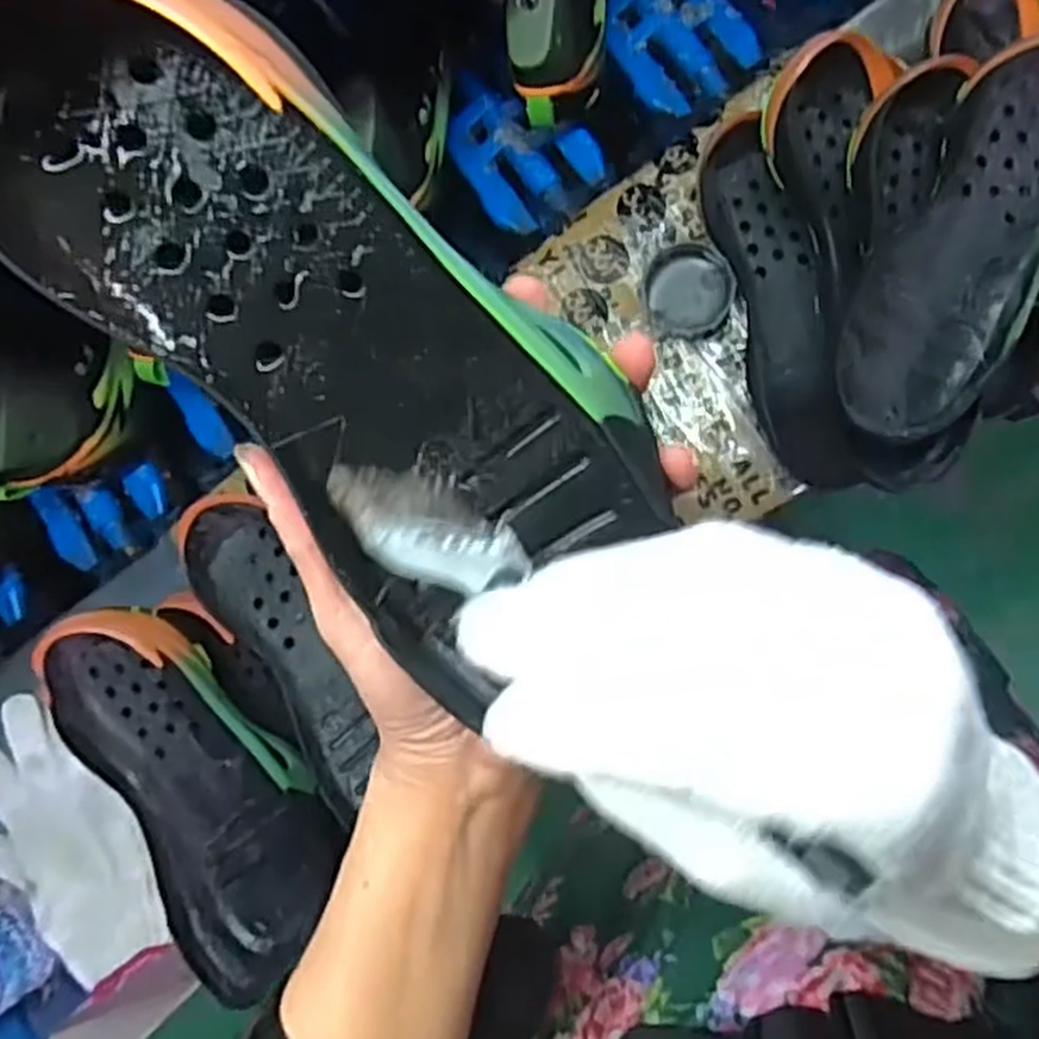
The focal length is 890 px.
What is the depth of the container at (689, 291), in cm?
59.2
